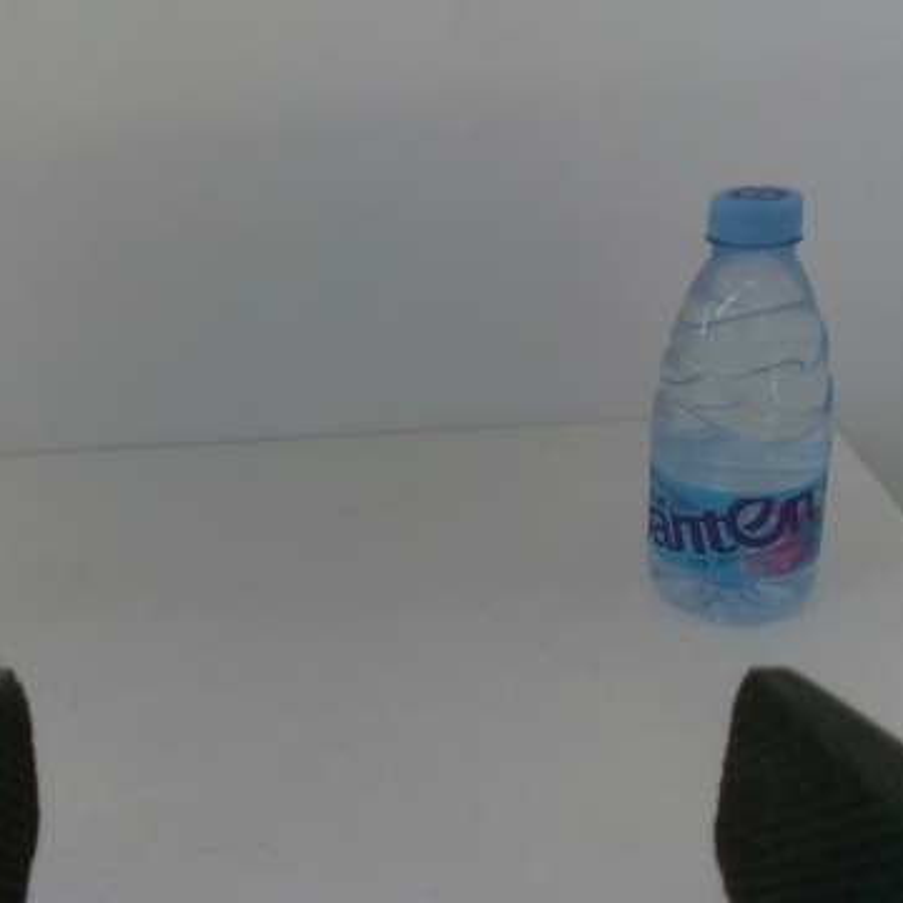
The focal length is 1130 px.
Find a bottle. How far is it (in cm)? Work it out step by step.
Pixel: (746, 374)
Opposite edges: (730, 620), (753, 187)
Size in the image = sqrt((753 - 730)^2 + (620 - 187)^2) = 434 px
Physical size ≈ 16.5 cm
Distance = focal length * physical size / size in the image = 1130 * 16.5 / 434 = 43.0 cm
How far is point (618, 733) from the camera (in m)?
0.395
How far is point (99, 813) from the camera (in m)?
0.381
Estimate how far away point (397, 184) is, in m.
0.576
